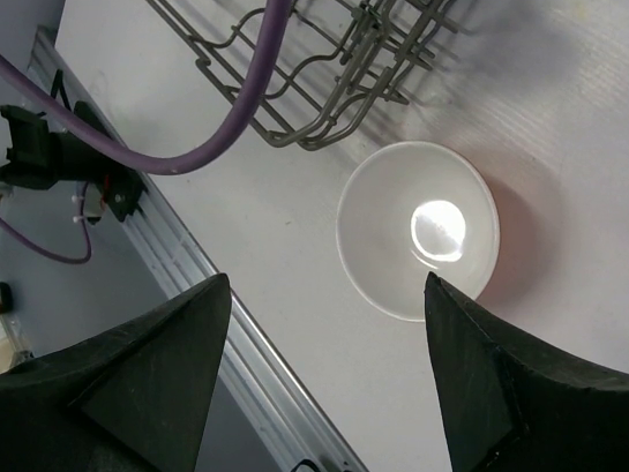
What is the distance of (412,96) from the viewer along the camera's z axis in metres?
0.341

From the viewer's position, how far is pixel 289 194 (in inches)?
16.98

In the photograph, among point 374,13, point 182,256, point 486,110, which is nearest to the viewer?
point 486,110

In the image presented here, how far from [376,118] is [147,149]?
1.117 feet

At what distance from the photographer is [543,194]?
0.286 m

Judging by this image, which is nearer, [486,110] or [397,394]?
[486,110]

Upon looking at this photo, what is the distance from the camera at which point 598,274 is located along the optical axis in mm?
269

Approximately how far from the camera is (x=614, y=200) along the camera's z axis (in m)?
0.260

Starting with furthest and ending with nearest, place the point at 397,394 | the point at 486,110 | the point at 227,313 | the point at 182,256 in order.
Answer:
the point at 182,256 > the point at 397,394 > the point at 486,110 > the point at 227,313

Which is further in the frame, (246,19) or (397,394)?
(246,19)

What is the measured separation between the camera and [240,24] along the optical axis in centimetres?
44.5

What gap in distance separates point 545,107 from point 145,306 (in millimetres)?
519

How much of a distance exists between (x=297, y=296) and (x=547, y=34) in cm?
29.4

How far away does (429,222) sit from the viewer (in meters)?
0.338

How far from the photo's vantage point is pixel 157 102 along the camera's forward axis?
560 millimetres

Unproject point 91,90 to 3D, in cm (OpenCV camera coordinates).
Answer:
(-32.0, -21.0, 66.5)

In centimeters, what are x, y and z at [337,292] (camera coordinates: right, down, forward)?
(2.1, 5.0, 40.2)

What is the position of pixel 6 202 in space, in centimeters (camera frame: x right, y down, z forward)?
(-59.9, -6.6, 91.2)

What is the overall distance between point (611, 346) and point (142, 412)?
28.2 centimetres

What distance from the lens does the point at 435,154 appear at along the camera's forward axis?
0.281 metres

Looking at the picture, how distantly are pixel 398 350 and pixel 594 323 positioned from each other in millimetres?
147

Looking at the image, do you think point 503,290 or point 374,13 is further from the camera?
point 374,13

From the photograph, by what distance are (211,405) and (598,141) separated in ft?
1.533
